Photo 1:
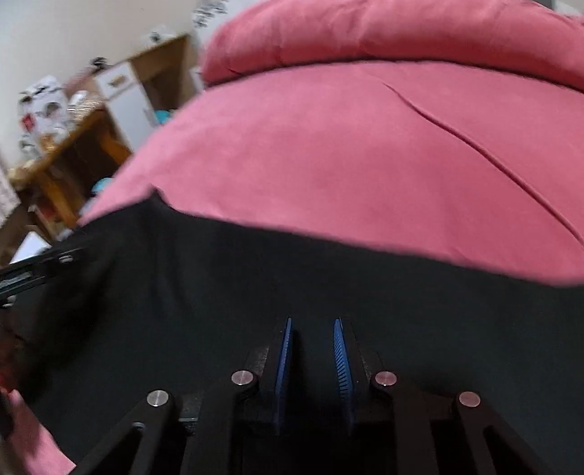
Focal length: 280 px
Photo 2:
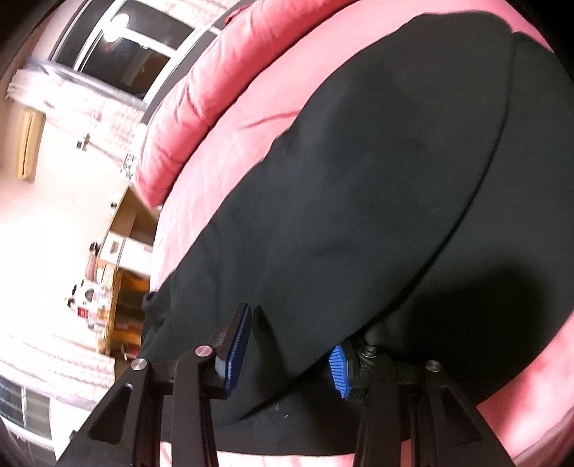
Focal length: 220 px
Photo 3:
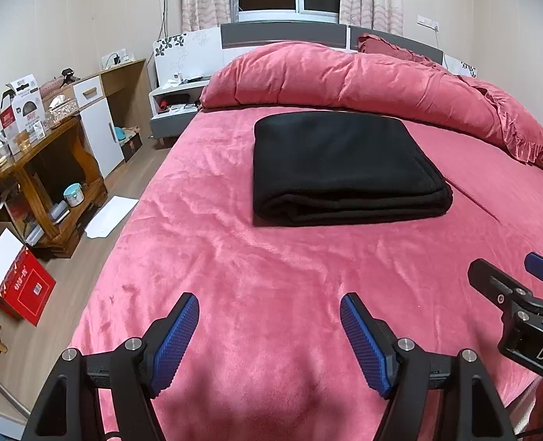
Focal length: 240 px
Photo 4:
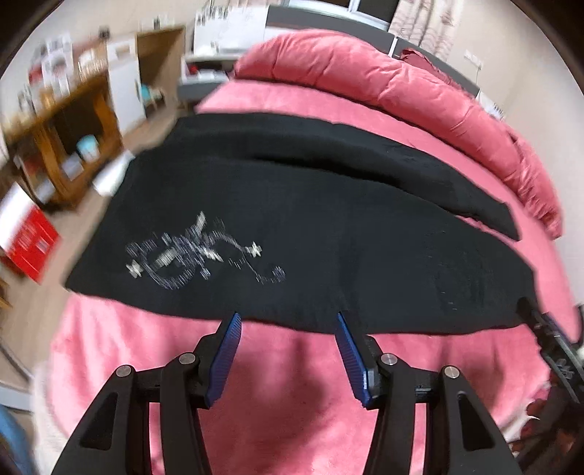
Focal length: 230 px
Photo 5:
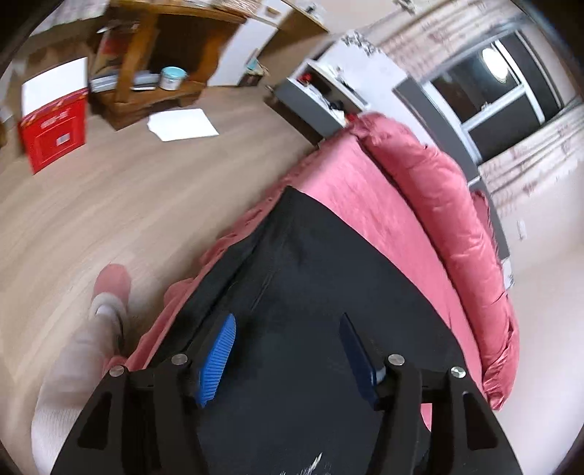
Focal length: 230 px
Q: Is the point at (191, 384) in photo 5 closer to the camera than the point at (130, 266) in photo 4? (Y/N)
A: Y
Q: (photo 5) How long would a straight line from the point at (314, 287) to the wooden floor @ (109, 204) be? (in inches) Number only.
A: 26.9
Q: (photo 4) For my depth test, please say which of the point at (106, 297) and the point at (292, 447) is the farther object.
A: point at (106, 297)
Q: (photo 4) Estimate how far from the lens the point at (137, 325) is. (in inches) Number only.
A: 6.2
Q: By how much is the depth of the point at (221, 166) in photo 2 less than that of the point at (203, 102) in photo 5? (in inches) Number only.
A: 24.8
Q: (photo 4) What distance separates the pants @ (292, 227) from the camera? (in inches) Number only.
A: 9.0
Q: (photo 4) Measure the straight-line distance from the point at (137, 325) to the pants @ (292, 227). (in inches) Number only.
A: 7.0
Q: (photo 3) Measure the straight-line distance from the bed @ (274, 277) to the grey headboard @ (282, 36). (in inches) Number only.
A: 71.7
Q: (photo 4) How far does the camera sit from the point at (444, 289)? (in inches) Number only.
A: 8.8
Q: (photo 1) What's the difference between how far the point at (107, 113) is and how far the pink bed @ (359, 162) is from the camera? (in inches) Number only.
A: 34.0
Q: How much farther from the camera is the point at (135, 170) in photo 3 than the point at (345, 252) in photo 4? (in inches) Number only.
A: 46.9
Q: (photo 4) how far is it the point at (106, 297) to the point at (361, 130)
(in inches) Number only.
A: 18.9
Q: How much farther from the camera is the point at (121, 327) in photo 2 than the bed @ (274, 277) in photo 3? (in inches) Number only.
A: 31.6
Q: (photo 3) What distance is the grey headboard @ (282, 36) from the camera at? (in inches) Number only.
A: 54.6
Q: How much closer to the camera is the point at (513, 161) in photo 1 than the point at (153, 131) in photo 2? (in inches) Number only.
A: 13.4
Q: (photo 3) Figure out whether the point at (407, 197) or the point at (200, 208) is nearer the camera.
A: point at (407, 197)
